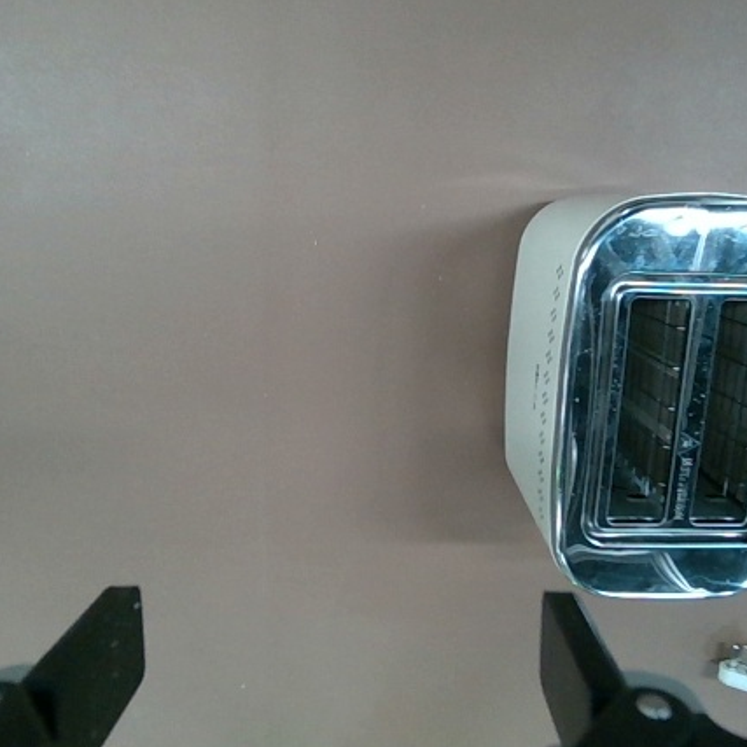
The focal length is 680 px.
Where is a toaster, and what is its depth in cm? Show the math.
Pixel: (670, 321)
Edges: (644, 595), (681, 194)
Size in the image = √((681 − 644)² + (595 − 194)²) = 403 px
Actual size ≈ 24.1 cm
Depth = focal length × actual size / size in the image = 680 × 24.1 / 403 = 40.7 cm
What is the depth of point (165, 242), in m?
0.54
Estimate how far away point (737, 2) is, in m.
0.51
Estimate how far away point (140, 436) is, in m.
0.57
